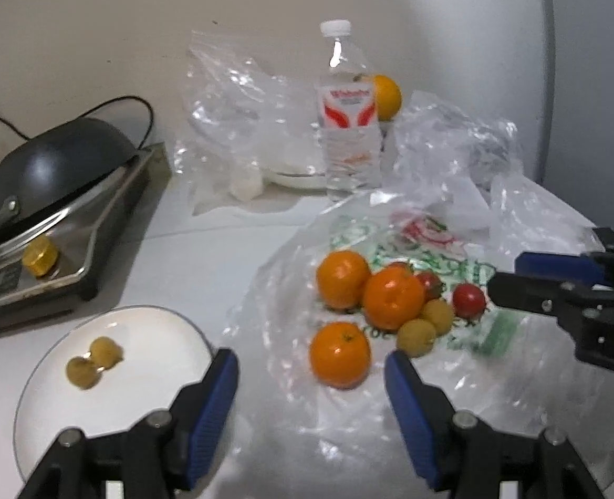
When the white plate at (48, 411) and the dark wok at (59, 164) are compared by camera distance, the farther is the dark wok.
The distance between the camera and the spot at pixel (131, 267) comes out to 34.8 cm.
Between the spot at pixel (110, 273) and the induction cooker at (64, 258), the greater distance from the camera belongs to the spot at pixel (110, 273).
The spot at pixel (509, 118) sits 68.4 cm from the camera.
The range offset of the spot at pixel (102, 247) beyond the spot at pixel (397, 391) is 24.0 cm.
